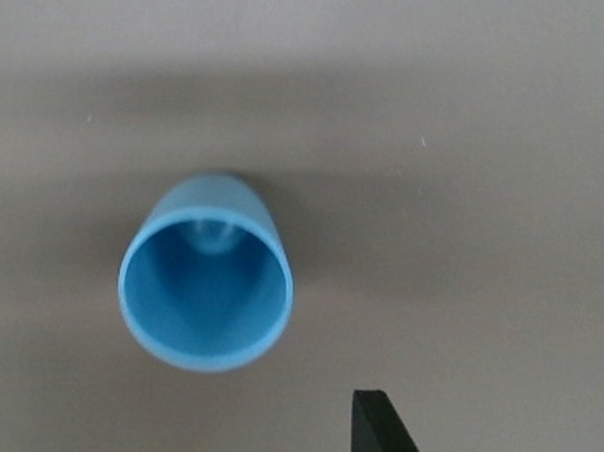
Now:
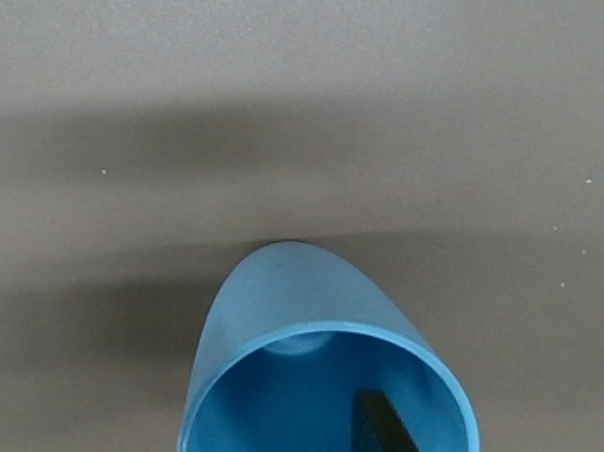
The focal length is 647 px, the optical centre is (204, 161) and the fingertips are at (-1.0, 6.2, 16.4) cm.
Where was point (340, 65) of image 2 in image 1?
[254, 47]
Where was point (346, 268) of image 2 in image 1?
[241, 189]
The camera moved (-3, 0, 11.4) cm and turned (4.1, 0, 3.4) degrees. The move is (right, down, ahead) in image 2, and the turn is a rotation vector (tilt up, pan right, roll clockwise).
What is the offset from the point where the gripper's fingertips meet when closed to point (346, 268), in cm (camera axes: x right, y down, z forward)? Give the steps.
In image 1: (241, 189)
Lens distortion: small
With the camera's turn undone = (241, 189) rotated by (-4.1, 0, -3.4) degrees = (244, 233)
Disparity in x = 244 - 346 = -102 px
Pixels from centre = 244 - 204 = 40 px
Depth = (focal length · move right - pixels from centre · move ahead) / disparity = (647 · (-3) - 40 · 11.4) / (-102) = (-1941 - 456) / (-102) = -2397 / (-102) = 23.5 cm
Right of the camera = (x - centre x) · depth / focal length = (346 - 204) · 23.5 / 647 = 5.2 cm
Down from the camera = (y - centre y) · depth / focal length = (268 - 161) · 23.5 / 647 = 3.9 cm
Offset = (right, down, depth) - fingertips = (5.2, 3.9, 23.5) - (-1.0, 6.2, 16.4) = (6.2, -2.3, 7.1) cm
Between the fingers? no
